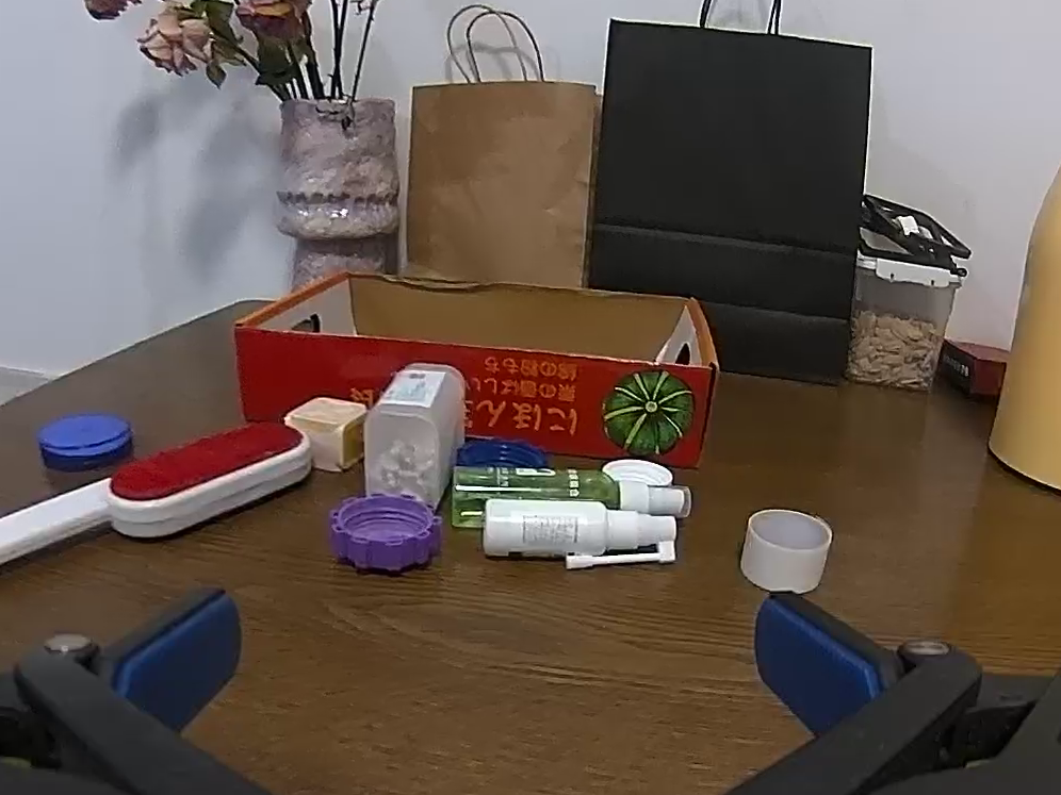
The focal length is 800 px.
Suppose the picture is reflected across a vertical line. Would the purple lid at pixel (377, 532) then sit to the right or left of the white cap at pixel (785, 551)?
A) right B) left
A
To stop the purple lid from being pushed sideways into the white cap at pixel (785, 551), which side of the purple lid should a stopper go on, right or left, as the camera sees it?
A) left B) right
B
